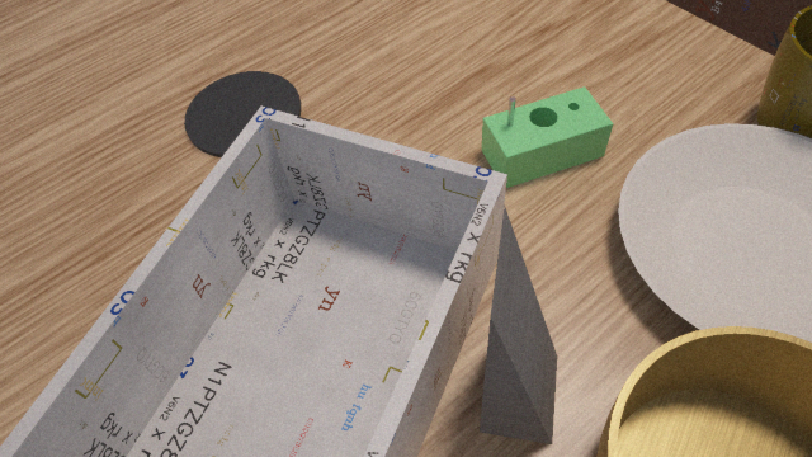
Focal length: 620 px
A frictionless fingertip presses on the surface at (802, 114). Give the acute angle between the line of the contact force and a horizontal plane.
6 degrees.

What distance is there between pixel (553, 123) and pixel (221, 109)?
25.3 cm.

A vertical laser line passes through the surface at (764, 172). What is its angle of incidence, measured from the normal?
28 degrees.

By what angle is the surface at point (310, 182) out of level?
90 degrees.

